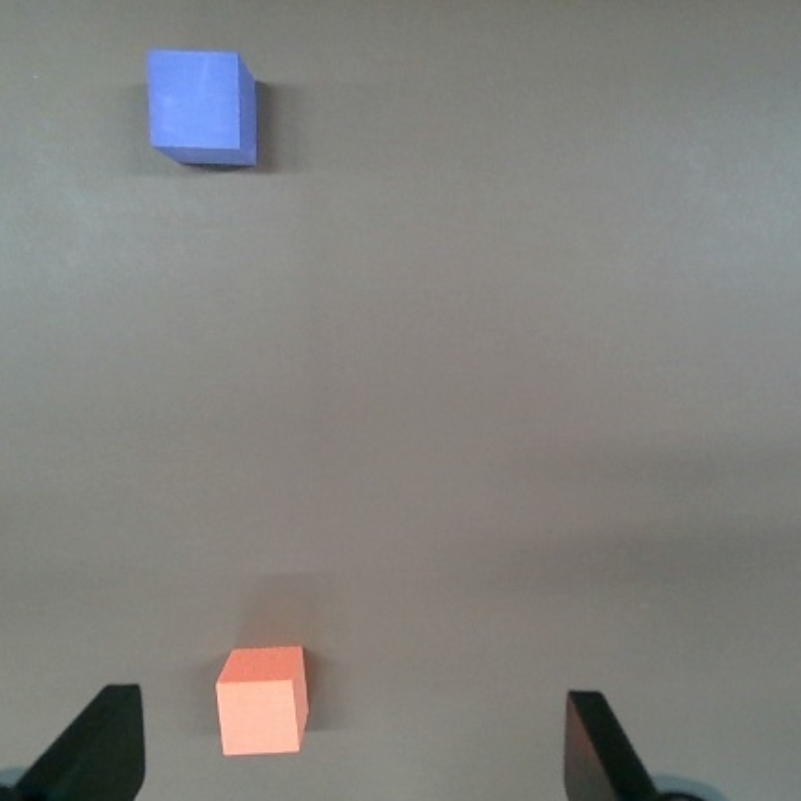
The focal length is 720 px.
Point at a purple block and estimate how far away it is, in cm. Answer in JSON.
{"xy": [197, 105], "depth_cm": 47.4}
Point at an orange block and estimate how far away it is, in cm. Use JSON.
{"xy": [261, 703], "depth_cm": 56.0}
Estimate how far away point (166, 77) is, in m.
0.47
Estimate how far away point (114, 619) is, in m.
0.60
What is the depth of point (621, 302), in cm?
56.4
